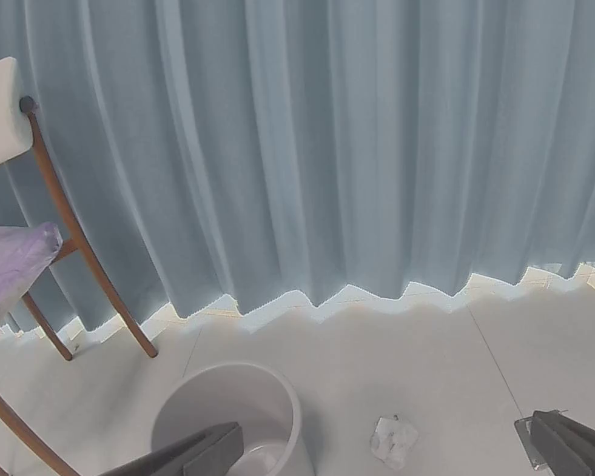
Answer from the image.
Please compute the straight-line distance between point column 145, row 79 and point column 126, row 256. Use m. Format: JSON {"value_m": 0.472}
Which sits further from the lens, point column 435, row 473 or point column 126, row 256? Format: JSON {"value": "point column 126, row 256"}
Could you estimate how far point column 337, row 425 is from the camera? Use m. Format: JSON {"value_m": 0.574}
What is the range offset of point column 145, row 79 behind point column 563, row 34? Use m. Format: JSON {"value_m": 0.228}
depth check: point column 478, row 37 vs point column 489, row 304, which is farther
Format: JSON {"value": "point column 489, row 304"}
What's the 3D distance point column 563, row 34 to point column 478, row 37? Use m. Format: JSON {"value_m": 0.213}
